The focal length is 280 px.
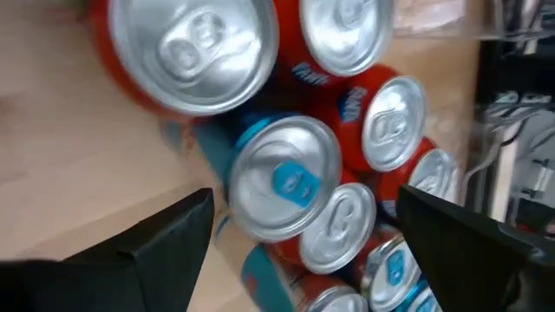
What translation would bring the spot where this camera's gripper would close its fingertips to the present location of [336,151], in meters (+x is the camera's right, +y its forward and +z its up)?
(0.018, 0.024, 0.021)

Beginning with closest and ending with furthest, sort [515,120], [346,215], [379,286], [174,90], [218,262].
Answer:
[174,90] < [346,215] < [379,286] < [218,262] < [515,120]

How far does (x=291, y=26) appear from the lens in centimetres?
12.0

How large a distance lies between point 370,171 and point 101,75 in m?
0.182

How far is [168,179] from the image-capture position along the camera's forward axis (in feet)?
0.732

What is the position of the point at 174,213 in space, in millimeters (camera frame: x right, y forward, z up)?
(-30, 82, -17)

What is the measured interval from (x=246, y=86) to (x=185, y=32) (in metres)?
0.028

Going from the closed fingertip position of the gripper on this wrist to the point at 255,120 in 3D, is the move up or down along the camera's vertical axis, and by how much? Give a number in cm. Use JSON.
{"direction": "up", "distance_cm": 3.3}

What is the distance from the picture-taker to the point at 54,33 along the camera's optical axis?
0.546ft

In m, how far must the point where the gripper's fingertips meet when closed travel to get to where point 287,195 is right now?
0.015

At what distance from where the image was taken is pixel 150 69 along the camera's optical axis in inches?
3.53

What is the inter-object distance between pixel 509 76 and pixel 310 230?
1.453 feet

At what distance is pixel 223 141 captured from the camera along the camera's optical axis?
0.120m

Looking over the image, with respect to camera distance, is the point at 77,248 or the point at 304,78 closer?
the point at 304,78

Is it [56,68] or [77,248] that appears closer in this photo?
[56,68]

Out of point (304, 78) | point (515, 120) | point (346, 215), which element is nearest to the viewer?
point (304, 78)

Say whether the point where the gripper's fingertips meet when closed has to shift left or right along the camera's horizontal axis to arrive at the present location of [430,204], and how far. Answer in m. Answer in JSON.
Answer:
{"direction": "right", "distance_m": 0.037}

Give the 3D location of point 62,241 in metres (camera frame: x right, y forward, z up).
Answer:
(-0.149, 0.194, -0.060)

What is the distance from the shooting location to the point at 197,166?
23.2 centimetres

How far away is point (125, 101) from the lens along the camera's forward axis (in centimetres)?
19.4

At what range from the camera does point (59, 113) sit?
177 millimetres

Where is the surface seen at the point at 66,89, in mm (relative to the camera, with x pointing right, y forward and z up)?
(-132, 176, 42)

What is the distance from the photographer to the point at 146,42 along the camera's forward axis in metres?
0.088

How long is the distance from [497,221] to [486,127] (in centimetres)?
49.1

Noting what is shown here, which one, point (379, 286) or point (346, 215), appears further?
point (379, 286)

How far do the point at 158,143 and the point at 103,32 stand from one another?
12.8 centimetres

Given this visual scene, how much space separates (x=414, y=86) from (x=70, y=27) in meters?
0.208
